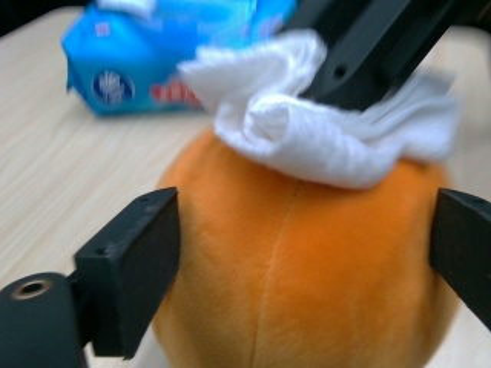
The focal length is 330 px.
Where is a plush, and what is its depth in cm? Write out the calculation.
Location: (309, 287)
Edges: (181, 249), (427, 249)
Apparent span = 427 − 181 = 246 px
Physical span ≈ 6.4 cm
Depth = focal length × physical span / apparent span = 330 × 6.4 / 246 = 8.6 cm
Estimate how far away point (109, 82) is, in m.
0.268
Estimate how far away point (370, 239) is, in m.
0.086
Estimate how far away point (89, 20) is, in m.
0.268
